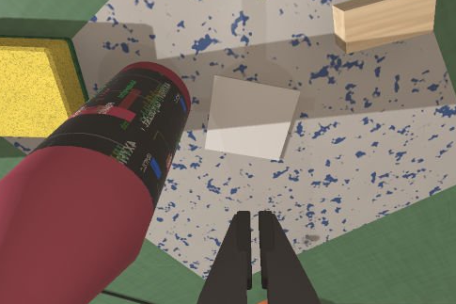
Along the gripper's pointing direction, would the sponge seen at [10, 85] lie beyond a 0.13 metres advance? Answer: No.
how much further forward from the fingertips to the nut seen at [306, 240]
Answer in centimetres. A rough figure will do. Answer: 10
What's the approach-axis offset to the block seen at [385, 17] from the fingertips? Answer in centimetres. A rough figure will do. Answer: 9
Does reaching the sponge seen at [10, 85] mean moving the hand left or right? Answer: left
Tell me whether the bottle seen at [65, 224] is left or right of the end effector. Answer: left
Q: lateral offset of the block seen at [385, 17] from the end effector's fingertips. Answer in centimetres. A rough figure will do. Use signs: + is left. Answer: -8
